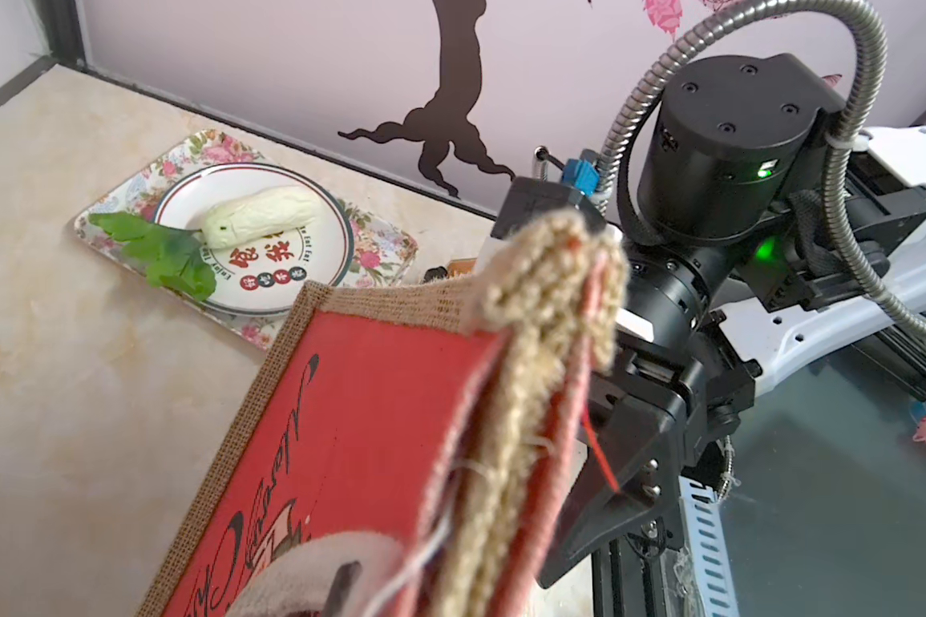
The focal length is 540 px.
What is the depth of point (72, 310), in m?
0.478
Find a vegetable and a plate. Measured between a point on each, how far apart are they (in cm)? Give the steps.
Vegetable: pixel (279, 207), depth ≈ 54.7 cm
Plate: pixel (263, 270), depth ≈ 54.6 cm
Difference in the image plane ≈ 6.2 cm
Depth difference = 54.7 − 54.6 = 0.1 cm
Distance = √(difference in the image plane² + depth difference²) = √(6.2² + 0.1²) = 6.2 cm
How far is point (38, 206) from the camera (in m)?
0.537
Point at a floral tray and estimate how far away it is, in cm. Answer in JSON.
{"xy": [386, 247], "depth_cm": 61.7}
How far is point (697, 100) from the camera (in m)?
0.225
